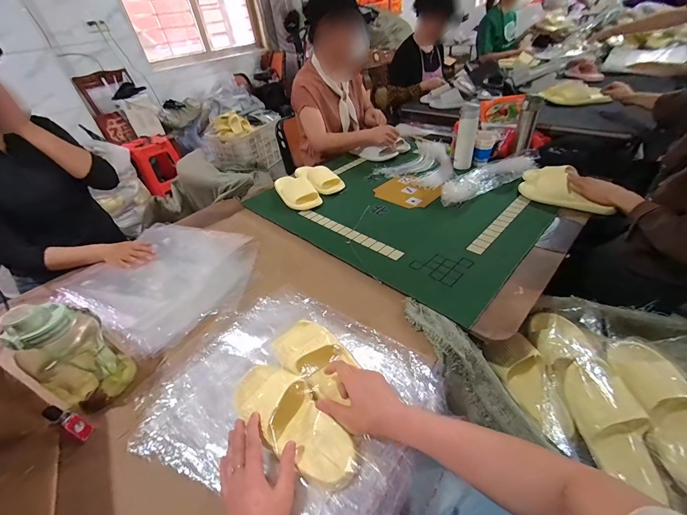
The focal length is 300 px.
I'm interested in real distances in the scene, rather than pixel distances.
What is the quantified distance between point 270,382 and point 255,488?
0.144 meters

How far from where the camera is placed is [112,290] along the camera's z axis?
28.68 inches

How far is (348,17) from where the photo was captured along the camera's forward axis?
1.234m

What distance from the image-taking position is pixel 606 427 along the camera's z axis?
0.519 meters

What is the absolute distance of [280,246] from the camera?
0.868 metres

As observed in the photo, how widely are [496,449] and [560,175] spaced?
85.8 centimetres

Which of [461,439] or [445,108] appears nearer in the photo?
[461,439]

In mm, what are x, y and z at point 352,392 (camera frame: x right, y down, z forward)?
(14, 204, 450)

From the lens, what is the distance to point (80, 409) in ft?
1.665

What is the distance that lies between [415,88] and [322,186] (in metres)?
1.305

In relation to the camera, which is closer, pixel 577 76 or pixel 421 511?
pixel 421 511

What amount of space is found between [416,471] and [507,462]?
0.643 feet

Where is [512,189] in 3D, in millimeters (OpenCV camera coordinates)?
(576, -232, 1017)

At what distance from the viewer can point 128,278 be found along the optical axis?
79.4 centimetres

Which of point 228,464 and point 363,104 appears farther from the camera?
point 363,104

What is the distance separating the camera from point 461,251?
2.541 feet

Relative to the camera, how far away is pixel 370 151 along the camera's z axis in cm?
128.1

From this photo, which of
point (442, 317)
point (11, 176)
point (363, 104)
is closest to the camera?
point (442, 317)

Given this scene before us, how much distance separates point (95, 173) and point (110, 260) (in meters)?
0.279

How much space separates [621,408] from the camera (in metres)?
0.523

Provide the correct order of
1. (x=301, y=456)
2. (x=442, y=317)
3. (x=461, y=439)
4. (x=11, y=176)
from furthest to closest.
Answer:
(x=11, y=176) → (x=442, y=317) → (x=301, y=456) → (x=461, y=439)

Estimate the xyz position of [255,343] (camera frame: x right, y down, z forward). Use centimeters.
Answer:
(-17.6, 17.2, 59.7)

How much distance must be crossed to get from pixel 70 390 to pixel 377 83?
8.049 ft
